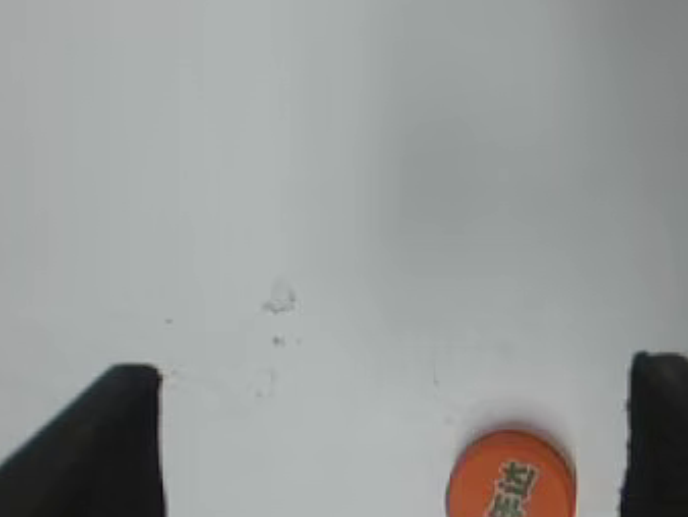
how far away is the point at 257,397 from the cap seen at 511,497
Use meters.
0.066
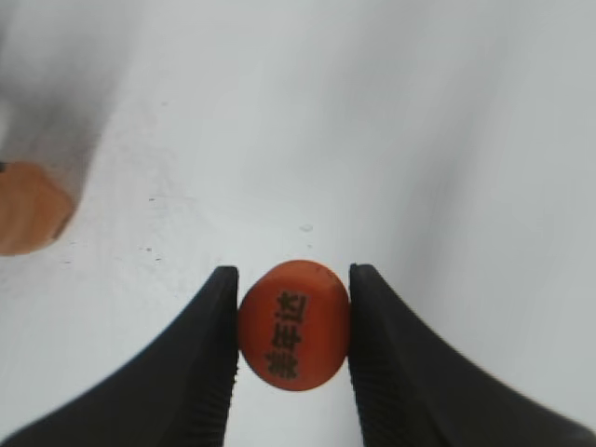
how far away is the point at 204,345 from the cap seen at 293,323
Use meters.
0.032
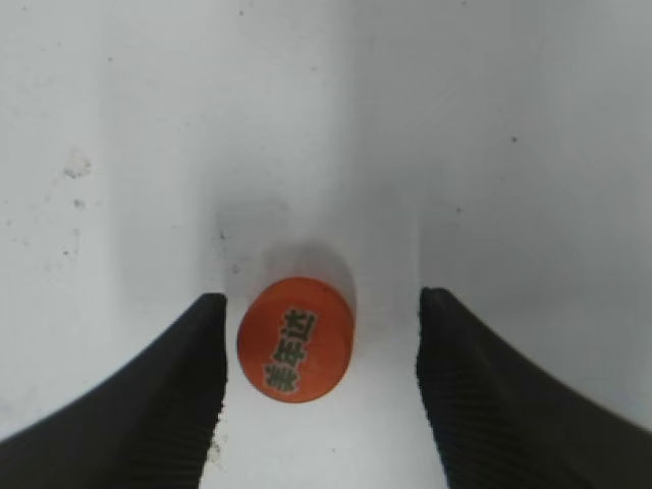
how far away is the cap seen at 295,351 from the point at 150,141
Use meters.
0.062
